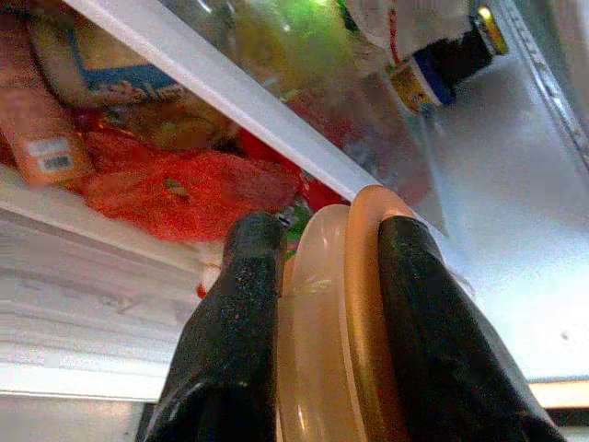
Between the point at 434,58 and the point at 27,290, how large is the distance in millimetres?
551

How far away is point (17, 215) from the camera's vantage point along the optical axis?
30.1 cm

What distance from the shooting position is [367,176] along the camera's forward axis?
11.86 inches

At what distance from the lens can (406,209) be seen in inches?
4.44

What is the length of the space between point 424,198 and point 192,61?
0.340 metres

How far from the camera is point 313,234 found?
0.102 meters

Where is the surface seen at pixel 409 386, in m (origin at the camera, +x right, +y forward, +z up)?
(0.018, 0.061, -0.027)

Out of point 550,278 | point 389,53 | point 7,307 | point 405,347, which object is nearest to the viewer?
point 405,347

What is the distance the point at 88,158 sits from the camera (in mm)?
309

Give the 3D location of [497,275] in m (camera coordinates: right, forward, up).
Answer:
(0.214, 0.401, -0.060)

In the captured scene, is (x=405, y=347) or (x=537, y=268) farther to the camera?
(x=537, y=268)

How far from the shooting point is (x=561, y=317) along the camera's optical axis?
356 millimetres

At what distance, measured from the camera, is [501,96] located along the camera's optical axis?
1.491ft

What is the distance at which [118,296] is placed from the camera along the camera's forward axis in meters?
0.471

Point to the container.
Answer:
[333, 312]

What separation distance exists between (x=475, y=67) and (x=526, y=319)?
0.980 feet

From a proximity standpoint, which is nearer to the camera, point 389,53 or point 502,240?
point 389,53

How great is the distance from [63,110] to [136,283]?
21.3 cm
